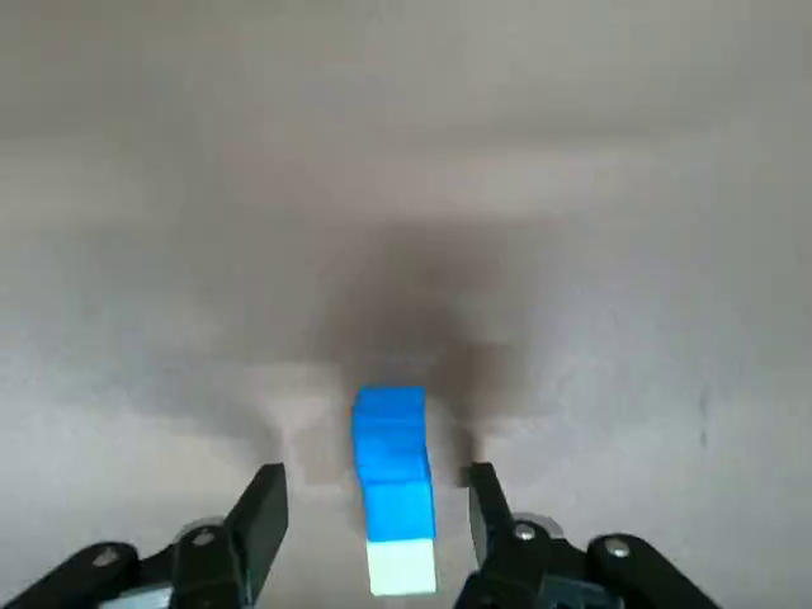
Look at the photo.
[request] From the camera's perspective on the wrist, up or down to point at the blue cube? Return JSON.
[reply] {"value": "up"}
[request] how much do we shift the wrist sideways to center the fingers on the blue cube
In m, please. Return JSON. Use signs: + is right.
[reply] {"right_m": 0.005}
